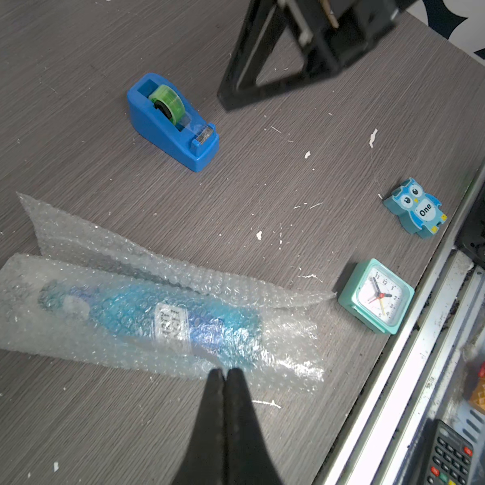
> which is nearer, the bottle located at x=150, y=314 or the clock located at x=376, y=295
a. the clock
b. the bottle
b
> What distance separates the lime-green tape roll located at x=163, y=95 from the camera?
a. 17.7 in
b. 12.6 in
b
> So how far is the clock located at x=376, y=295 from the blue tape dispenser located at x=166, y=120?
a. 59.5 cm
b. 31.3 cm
b
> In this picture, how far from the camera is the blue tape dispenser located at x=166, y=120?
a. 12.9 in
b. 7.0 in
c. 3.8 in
a
